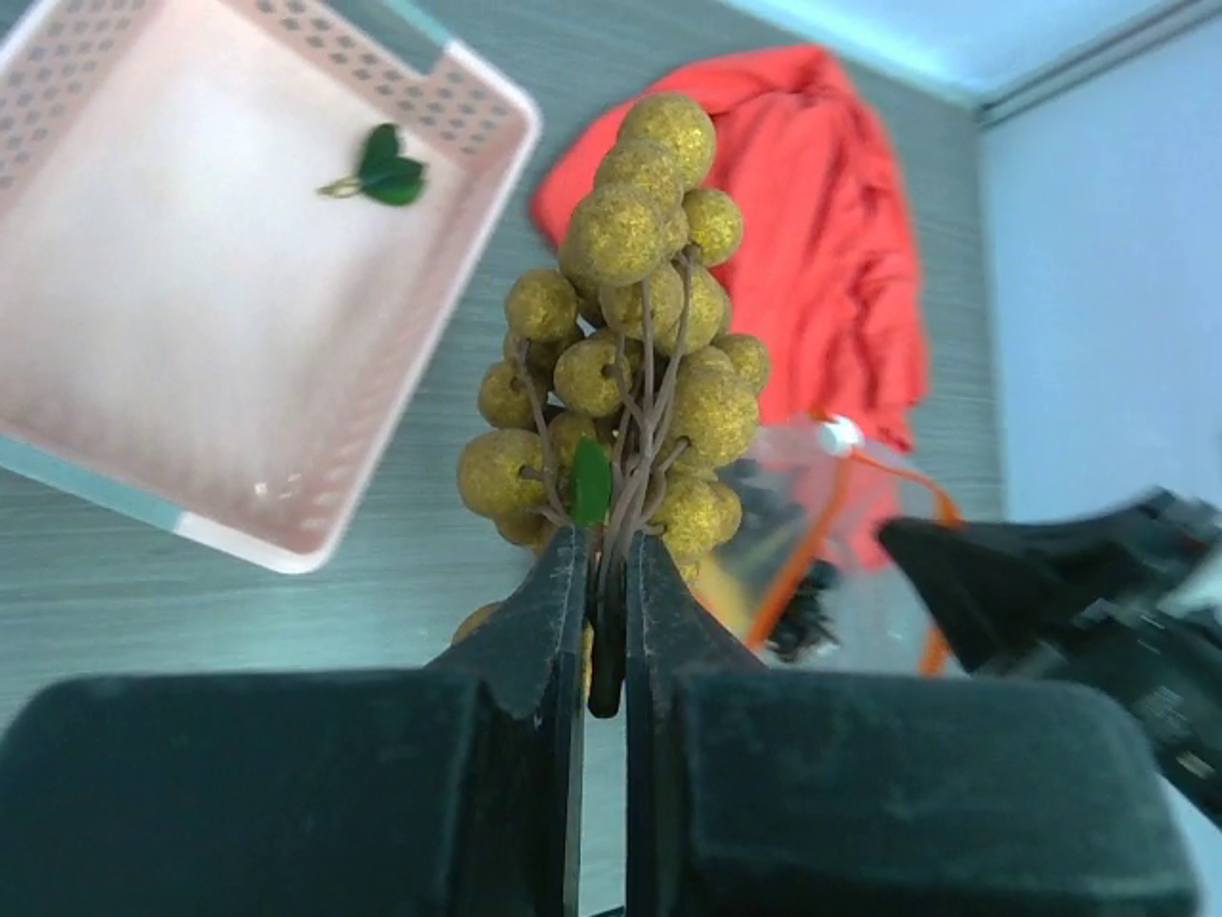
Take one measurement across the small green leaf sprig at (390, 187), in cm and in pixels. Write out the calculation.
Actual size ≈ 3.7 cm
Edge pixels: (359, 161), (408, 203)
Apparent size = √((408 - 359)² + (203 - 161)²) = 65 px
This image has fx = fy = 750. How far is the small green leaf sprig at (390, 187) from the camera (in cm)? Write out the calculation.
Distance from the camera = focal length · actual size / apparent size = 750 · 3.7 / 65 = 42.7 cm
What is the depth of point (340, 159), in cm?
45.2
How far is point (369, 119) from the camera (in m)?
0.462
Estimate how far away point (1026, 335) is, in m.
0.817
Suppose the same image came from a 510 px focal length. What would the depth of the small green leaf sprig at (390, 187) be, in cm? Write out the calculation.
Distance from the camera = focal length · actual size / apparent size = 510 · 3.7 / 65 = 29.0 cm
